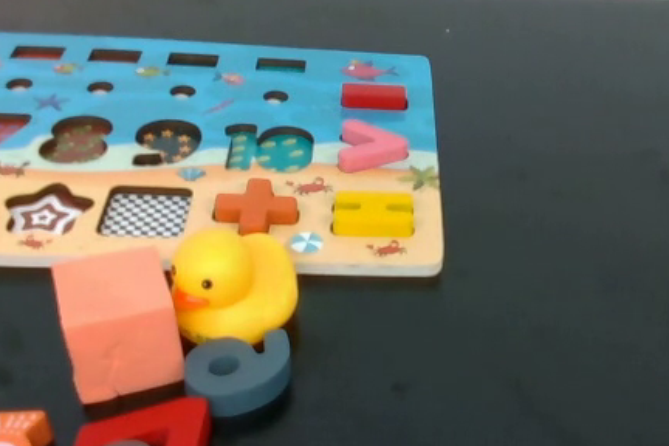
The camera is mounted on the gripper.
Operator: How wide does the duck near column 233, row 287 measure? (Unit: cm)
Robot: About 4.1 cm.
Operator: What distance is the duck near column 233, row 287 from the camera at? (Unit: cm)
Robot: About 29.7 cm.
